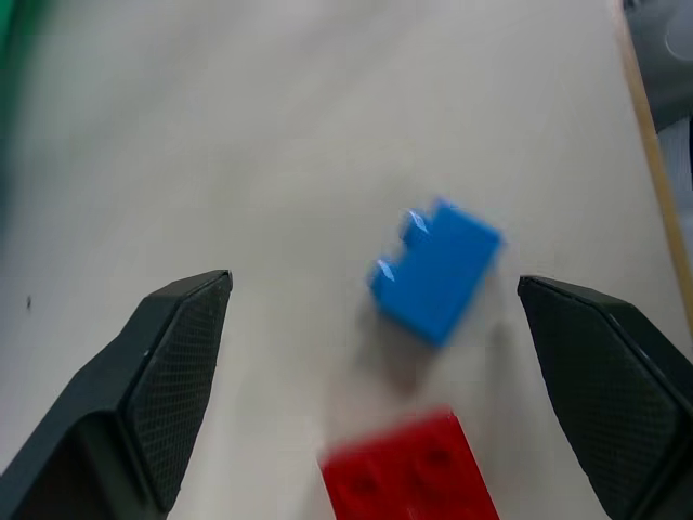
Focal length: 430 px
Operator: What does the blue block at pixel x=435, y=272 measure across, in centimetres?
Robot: 2.1 cm
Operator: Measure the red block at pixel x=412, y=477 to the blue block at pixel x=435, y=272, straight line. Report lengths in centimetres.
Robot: 4.8 cm
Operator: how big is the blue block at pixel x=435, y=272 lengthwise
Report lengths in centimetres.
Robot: 3.4 cm
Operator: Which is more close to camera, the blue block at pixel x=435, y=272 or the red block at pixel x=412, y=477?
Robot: The red block
